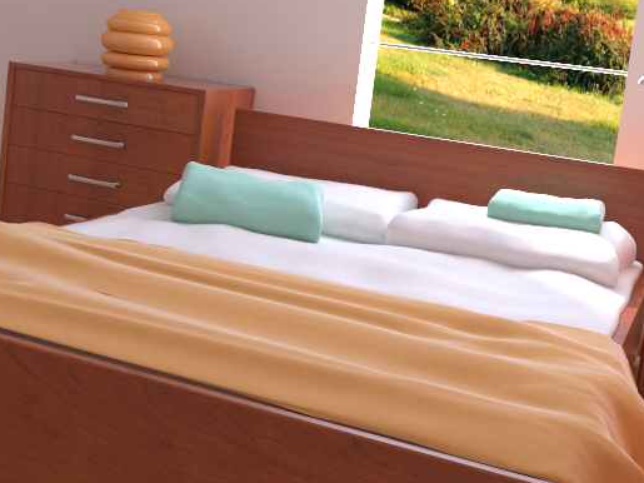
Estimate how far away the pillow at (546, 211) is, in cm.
320.8
